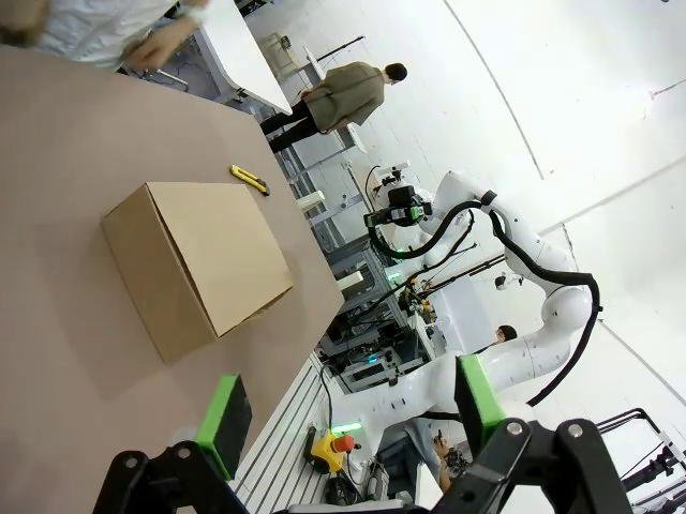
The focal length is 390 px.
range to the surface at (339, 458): 31.3 inches
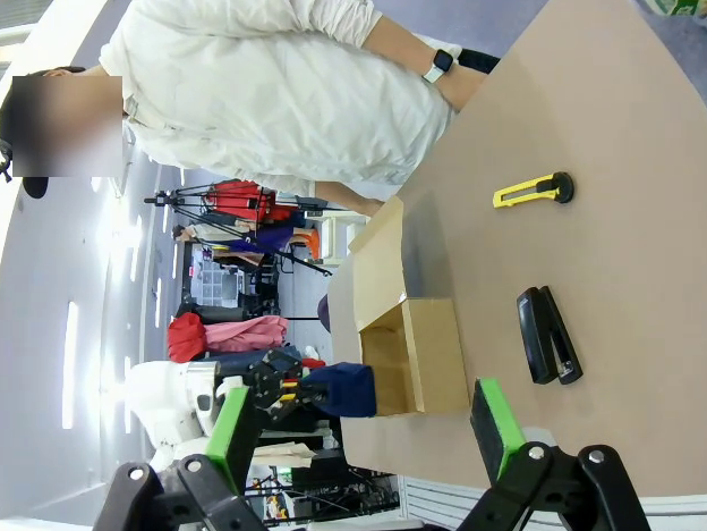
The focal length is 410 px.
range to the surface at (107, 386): 161.5 inches
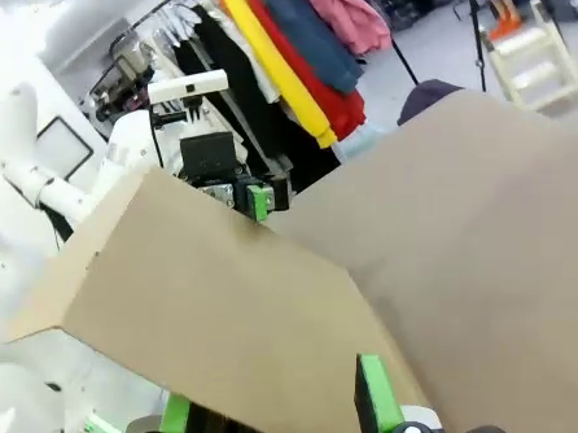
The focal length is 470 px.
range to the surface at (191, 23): 69.1 inches
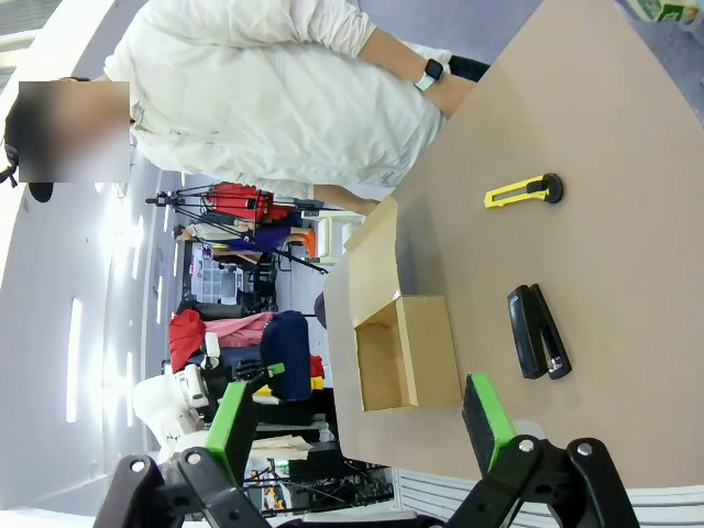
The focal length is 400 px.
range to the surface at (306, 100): 28.3 inches
